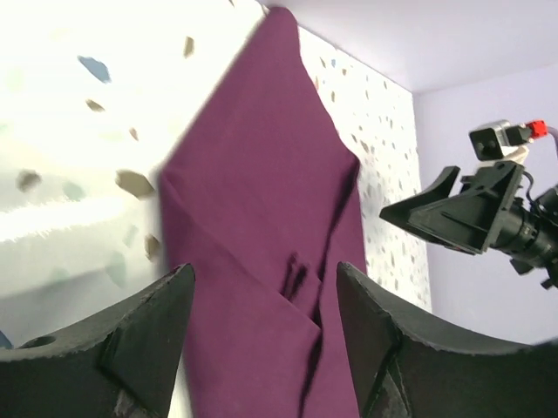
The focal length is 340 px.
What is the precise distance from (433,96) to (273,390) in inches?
29.50

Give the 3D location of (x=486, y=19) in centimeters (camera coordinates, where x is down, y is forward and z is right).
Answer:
(-22.0, 38.3, 23.1)

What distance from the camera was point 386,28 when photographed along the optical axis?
365mm

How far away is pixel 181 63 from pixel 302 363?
22.1 centimetres

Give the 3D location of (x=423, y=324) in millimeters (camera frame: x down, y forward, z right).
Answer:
(27, 82, 34)

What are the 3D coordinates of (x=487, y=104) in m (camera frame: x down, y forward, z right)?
(-0.228, 0.717, 0.433)

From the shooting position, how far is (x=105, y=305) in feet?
0.497

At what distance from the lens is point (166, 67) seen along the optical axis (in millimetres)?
188

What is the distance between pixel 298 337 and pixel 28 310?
0.569 feet

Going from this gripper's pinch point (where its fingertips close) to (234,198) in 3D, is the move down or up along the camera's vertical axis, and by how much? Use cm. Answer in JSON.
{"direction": "up", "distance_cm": 3.3}

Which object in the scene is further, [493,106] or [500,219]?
[493,106]

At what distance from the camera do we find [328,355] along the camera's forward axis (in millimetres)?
278

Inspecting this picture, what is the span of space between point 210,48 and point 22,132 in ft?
0.423

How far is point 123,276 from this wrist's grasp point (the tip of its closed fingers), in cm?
7.0

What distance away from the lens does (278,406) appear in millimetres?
226

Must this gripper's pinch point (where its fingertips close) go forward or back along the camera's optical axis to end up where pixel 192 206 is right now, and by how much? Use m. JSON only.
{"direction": "forward", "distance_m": 0.041}

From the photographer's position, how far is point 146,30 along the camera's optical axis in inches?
7.01

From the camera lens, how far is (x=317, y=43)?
0.357m

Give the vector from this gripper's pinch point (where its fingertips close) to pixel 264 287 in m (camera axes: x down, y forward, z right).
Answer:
(0.027, 0.083, -0.005)

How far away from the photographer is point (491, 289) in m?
0.763

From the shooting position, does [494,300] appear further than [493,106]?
Yes

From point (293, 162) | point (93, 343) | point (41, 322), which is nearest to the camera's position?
point (93, 343)

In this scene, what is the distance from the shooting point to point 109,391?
0.074 metres

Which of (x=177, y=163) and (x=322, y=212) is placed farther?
(x=322, y=212)

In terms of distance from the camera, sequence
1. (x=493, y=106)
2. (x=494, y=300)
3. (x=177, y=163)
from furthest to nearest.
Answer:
(x=494, y=300) → (x=493, y=106) → (x=177, y=163)

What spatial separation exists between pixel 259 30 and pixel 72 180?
18.6 centimetres

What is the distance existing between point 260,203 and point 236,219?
0.030m
